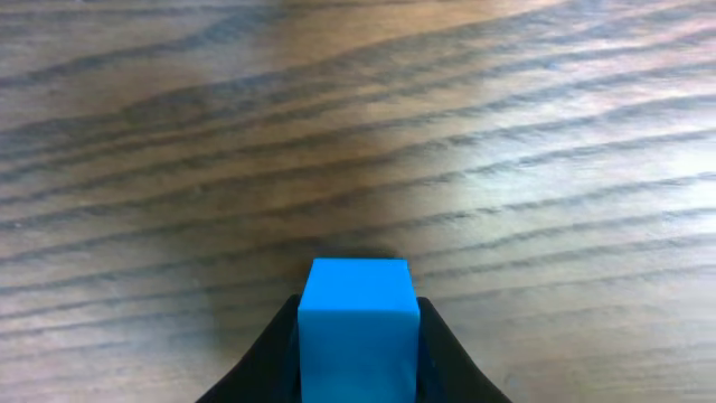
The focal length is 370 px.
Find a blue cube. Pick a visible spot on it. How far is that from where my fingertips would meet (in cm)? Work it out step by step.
Where the fingertips would meet: pixel (357, 318), depth ≈ 9.9 cm
Blue cube: pixel (359, 312), depth ≈ 7.9 cm
Ahead = object depth - fingertip depth = 7.9 - 9.9 = -2.0 cm
Right of the fingertips ≈ 0.0 cm
Down from the fingertips ≈ -0.7 cm
Distance = √(ahead² + right² + down²) = √((-2.0)² + 0.0² + (-0.7)²) = 2.1 cm
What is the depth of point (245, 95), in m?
0.091
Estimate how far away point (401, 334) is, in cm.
8.0
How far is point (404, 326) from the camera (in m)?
0.080
